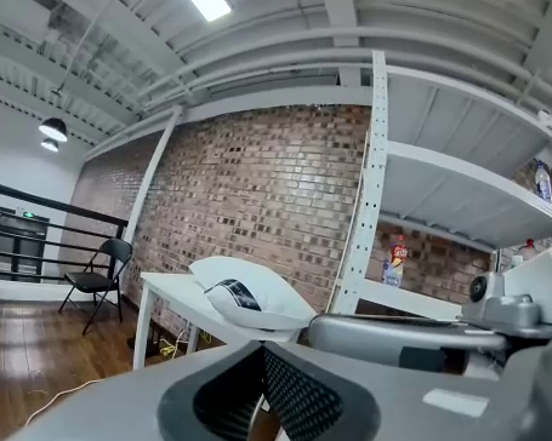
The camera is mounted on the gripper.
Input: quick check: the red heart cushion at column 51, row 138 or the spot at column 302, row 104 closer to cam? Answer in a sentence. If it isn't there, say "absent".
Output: absent
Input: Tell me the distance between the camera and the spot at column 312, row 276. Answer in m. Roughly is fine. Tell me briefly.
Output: Looks like 1.1 m.
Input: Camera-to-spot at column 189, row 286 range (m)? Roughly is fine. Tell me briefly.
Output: Looks like 0.9 m.
